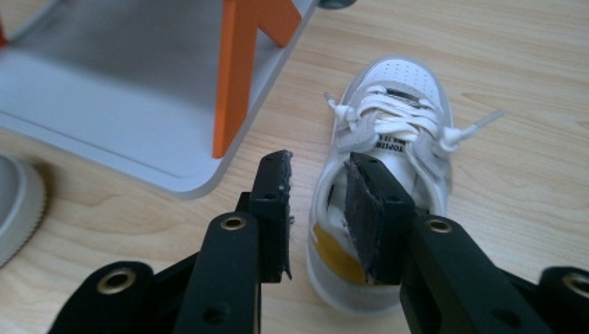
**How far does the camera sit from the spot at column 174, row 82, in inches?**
Roughly 9.1in.

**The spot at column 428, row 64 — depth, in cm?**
Somewhere near 23.8cm.

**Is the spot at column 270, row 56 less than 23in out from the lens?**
Yes

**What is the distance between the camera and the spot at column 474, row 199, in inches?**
7.3in or so.

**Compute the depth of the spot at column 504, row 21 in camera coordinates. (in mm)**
257mm or so.

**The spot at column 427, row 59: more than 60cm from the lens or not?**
No

